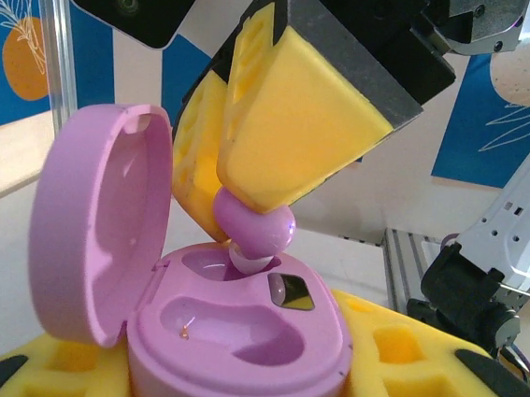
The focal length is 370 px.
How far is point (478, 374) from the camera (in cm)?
5.7
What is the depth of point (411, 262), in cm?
63.1
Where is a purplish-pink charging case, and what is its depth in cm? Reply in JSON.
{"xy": [207, 332], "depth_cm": 6.7}
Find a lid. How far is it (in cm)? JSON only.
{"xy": [112, 270], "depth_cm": 7.6}
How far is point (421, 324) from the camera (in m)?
0.07
